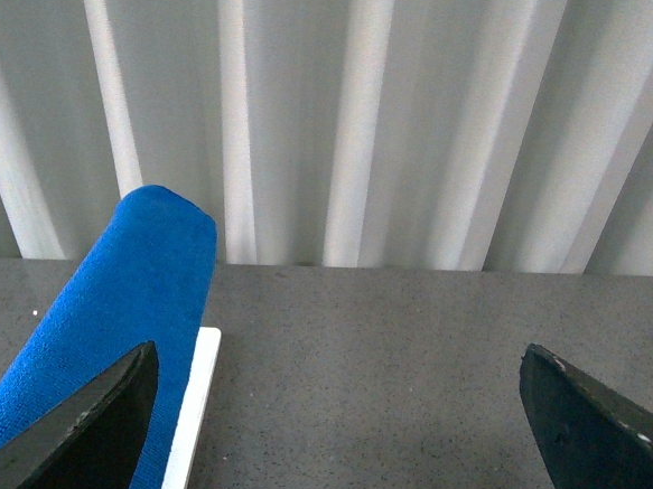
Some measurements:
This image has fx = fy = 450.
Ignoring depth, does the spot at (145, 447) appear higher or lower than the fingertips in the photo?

Lower.

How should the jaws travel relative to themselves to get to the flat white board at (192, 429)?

Left 10.0 cm, down 25.7 cm, forward 19.7 cm.

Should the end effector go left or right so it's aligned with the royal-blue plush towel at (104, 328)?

Left.

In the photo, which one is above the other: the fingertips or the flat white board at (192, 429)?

The fingertips.

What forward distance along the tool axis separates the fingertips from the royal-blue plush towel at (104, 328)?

15.0 cm.

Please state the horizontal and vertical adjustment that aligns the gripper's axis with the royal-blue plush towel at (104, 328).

Left 13.0 cm, down 10.7 cm.

